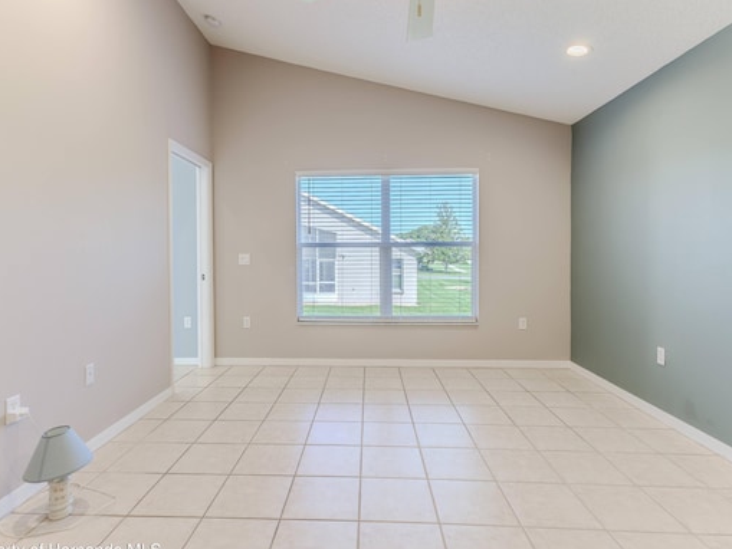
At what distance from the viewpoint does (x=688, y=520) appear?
173 centimetres

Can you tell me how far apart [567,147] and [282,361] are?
3557 mm

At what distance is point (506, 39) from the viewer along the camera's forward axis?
269cm

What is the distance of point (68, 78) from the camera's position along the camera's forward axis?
6.96 ft

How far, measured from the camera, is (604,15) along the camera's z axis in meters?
2.28

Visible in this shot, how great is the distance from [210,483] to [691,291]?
301 centimetres

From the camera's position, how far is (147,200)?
2.90 meters

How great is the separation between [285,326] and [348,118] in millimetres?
2196

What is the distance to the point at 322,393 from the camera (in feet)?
10.9

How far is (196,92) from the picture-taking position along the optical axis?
3.65 m

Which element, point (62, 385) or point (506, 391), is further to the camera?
point (506, 391)

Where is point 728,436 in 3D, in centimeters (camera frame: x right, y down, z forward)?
(202, 90, 226)

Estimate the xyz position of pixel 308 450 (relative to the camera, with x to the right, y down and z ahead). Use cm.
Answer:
(-34, 102, 234)

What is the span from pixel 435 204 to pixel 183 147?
2.39 meters

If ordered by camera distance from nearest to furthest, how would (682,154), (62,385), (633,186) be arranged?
(62,385)
(682,154)
(633,186)

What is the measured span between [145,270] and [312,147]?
1998mm

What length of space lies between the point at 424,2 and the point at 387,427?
244cm

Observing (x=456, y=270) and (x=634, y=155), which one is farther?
(x=456, y=270)

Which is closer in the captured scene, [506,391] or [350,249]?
[506,391]

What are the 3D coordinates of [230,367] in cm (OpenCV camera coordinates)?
(-137, 94, 405)

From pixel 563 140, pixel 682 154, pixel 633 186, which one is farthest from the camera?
pixel 563 140

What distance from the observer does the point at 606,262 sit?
11.2ft

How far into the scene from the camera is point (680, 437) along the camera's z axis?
8.28 feet
